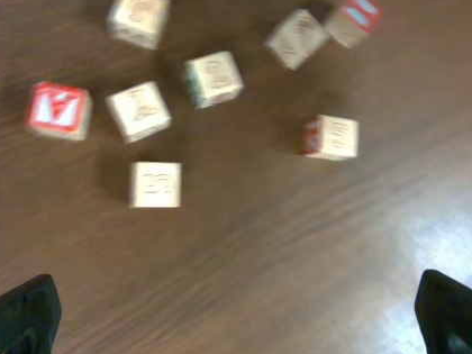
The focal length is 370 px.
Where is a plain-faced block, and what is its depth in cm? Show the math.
Location: (156, 183)
Opposite edges: (130, 184), (181, 184)
Size in pixels = 181 - 130 = 51 px
Physical size ≈ 3.4 cm
Depth = focal length * physical size / size in pixels = 370 * 3.4 / 51 = 24.7 cm
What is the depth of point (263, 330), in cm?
28.3
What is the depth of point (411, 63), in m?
0.351
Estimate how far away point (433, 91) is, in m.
0.353
